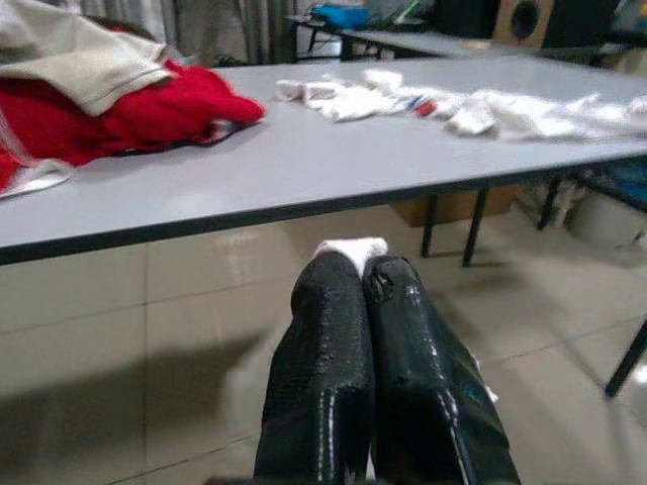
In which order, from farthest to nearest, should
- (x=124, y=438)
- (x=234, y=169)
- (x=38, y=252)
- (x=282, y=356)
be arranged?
(x=124, y=438) > (x=234, y=169) > (x=38, y=252) > (x=282, y=356)

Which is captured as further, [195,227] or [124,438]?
[124,438]

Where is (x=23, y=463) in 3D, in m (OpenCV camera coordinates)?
(-0.650, 0.472, 0.868)

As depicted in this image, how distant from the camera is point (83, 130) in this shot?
0.405m

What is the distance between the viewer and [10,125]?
14.64 inches

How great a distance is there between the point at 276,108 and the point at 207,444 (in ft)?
2.440

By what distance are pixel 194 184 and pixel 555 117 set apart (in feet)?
1.630

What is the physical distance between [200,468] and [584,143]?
930mm

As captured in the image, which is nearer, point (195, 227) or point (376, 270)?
point (376, 270)

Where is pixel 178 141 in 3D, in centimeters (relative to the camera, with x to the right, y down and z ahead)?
(-18.4, -12.2, 50.1)

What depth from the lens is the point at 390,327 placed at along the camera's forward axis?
6.8cm

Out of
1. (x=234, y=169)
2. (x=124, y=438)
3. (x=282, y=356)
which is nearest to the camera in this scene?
(x=282, y=356)

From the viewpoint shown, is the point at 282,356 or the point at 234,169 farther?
the point at 234,169

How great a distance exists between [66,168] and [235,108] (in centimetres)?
18.7

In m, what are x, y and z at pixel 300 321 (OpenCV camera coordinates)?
(-0.005, 0.014, 0.071)

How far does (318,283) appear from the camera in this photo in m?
0.077

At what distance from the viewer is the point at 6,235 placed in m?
0.336

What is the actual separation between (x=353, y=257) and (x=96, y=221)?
0.340 m

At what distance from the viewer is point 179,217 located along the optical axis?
0.366m

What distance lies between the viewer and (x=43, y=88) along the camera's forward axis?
0.376 m

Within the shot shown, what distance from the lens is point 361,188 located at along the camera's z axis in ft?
1.370

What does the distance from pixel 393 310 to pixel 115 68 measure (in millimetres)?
465

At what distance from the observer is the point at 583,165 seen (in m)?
0.487
